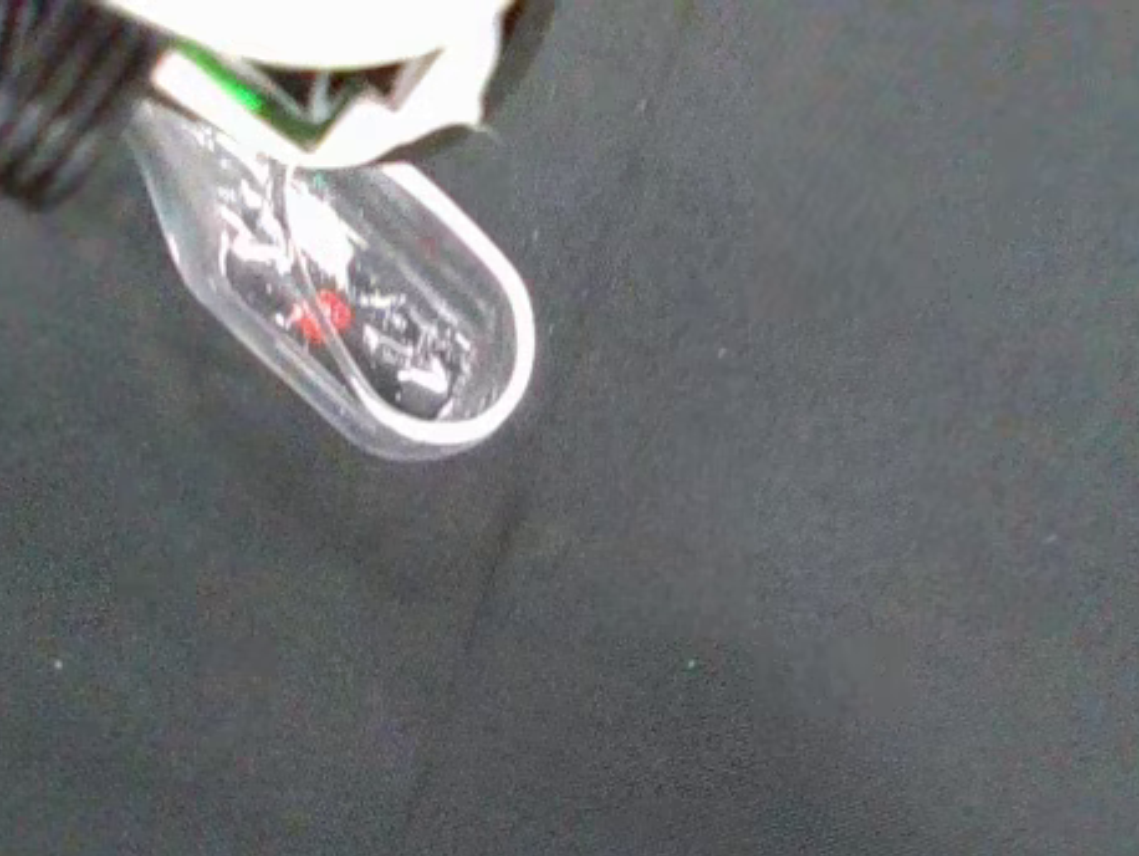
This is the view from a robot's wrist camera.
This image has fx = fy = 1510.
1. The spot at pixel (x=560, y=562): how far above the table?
0.0cm
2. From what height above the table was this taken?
22.4cm
